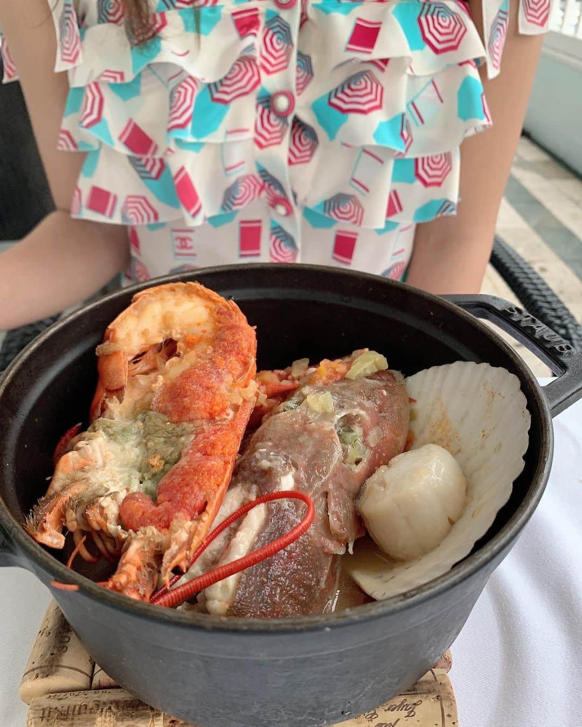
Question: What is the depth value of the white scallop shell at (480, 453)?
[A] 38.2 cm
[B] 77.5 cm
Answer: [A] 38.2 cm

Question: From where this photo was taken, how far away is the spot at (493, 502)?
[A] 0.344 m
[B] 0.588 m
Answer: [A] 0.344 m

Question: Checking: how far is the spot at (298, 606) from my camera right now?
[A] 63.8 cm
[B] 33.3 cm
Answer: [B] 33.3 cm

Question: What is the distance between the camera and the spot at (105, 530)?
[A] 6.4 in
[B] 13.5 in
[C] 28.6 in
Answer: [B] 13.5 in

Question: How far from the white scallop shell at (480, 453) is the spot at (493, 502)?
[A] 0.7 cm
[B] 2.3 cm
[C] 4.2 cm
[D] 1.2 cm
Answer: [C] 4.2 cm

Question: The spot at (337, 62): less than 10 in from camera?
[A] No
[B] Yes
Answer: [A] No

